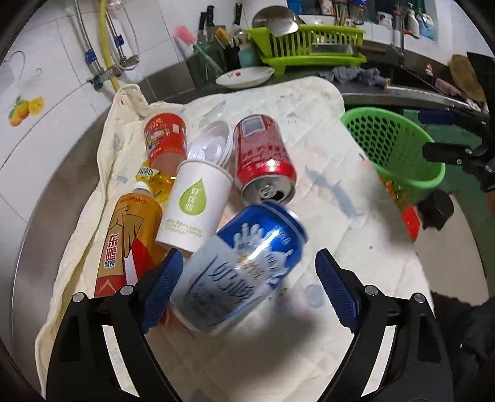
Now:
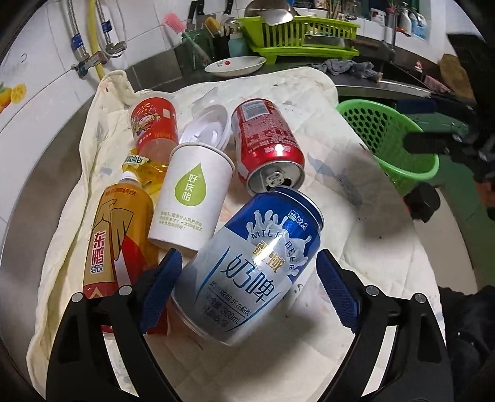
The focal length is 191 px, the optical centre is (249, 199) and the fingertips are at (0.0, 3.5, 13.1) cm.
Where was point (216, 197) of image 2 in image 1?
[215, 207]
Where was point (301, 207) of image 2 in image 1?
[284, 223]
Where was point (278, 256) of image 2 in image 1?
[258, 266]
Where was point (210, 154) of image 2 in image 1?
[210, 169]
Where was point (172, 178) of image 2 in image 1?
[178, 190]
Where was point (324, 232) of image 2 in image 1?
[312, 243]
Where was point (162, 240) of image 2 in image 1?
[167, 243]
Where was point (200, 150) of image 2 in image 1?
[201, 166]
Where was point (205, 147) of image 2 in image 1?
[206, 164]
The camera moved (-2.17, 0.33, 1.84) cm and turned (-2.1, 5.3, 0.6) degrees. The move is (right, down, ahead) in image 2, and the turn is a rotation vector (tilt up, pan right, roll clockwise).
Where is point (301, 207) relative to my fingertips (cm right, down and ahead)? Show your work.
Same point in image 1: (284, 223)
Lens distortion: small
Without the rotation = (284, 223) rotated by (2.1, -5.3, -0.6) degrees = (266, 215)
Parallax in x = 266 − 301 = -35 px
Pixels from centre = 266 − 249 = 17 px
Depth = (focal length × move right − pixels from centre × move ahead) ÷ parallax = (191 × (-2.17) − 17 × 1.84) ÷ (-35) = (-414.47 − 31.28) ÷ (-35) = -445.75 ÷ (-35) = 12.7 cm
Right of the camera ≈ 3.6 cm
Down from the camera ≈ 0.6 cm
Offset = (right, down, depth) − fingertips = (3.6, 0.6, 12.7) − (0.0, 3.5, 13.1) = (3.6, -2.9, -0.4) cm
Between the fingers? no
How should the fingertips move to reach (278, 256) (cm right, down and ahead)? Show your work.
Same point in image 1: (258, 266)
Lens distortion: small
Without the rotation = (258, 266) rotated by (2.1, -5.3, -0.6) degrees = (241, 258)
Parallax in x = 241 − 278 = -37 px
Pixels from centre = 241 − 249 = -8 px
Depth = (focal length × move right − pixels from centre × move ahead) ÷ parallax = (191 × (-2.17) − (-8) × 1.84) ÷ (-37) = (-414.47 − (-14.72)) ÷ (-37) = -399.75 ÷ (-37) = 10.8 cm
Right of the camera = (x − centre x) × depth ÷ focal length = (278 − 249) × 10.8 ÷ 191 = 1.6 cm
Down from the camera = (y − centre y) × depth ÷ focal length = (256 − 199) × 10.8 ÷ 191 = 3.2 cm
Offset = (right, down, depth) − fingertips = (1.6, 3.2, 10.8) − (0.0, 3.5, 13.1) = (1.6, -0.3, -2.3) cm
Between the fingers? yes
